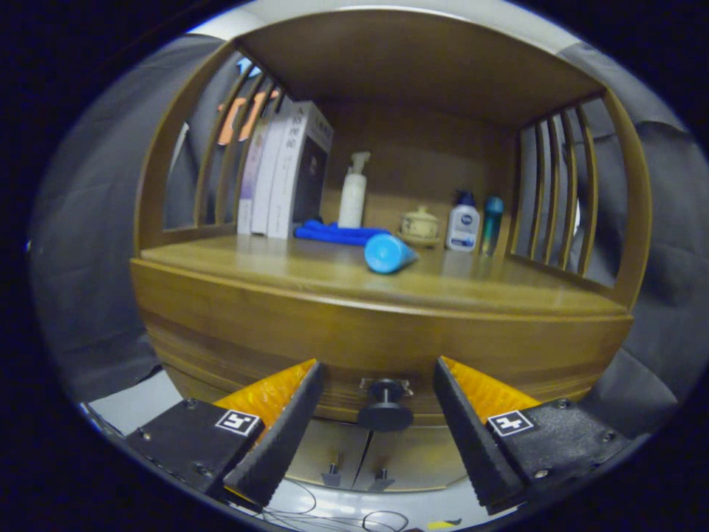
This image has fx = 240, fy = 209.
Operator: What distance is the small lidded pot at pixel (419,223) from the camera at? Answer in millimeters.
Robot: 400 mm
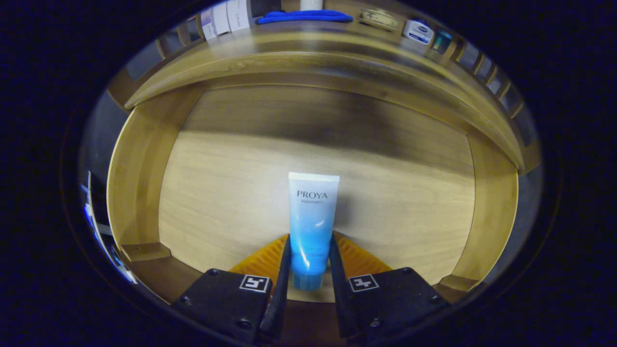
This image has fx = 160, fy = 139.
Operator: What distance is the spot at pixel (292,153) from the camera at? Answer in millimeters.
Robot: 152 mm
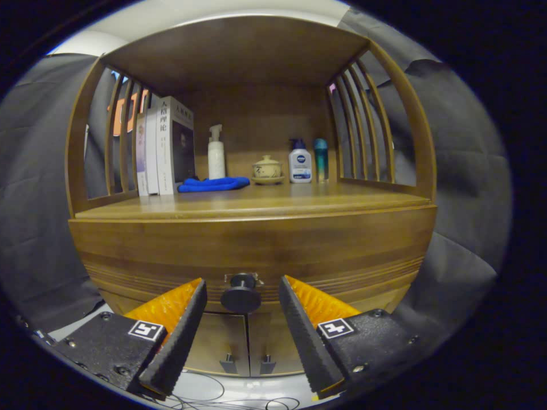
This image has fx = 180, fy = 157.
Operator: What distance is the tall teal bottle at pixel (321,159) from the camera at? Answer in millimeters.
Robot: 498 mm
